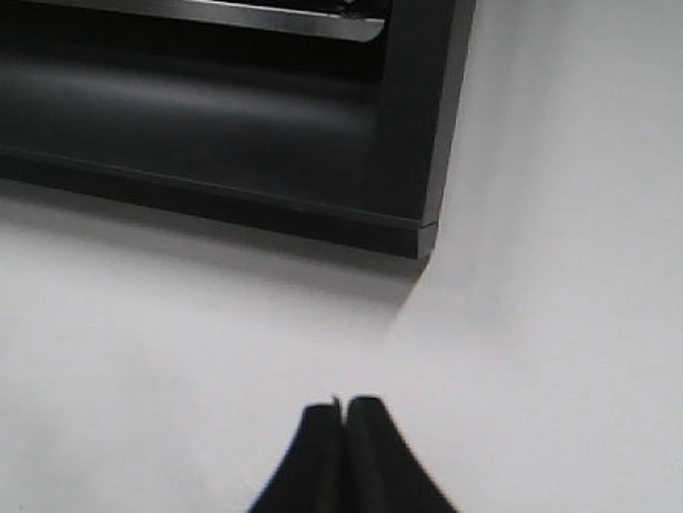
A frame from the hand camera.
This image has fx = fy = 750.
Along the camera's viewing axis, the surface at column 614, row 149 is 45.4 cm out.
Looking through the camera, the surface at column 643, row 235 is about 45.8 cm away.
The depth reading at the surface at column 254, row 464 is 55.9 cm.
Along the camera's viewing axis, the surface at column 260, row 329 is 54.0 cm out.
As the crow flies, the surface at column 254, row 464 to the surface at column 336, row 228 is 21.6 cm.
